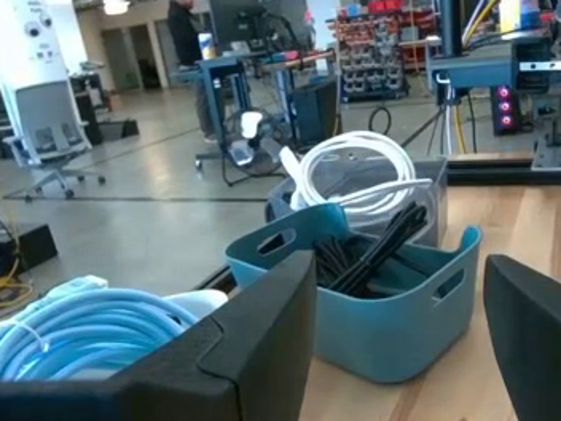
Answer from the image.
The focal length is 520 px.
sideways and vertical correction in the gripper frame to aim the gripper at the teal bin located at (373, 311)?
right: 0.2 centimetres, down: 13.6 centimetres
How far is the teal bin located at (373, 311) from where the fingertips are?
23.5 centimetres
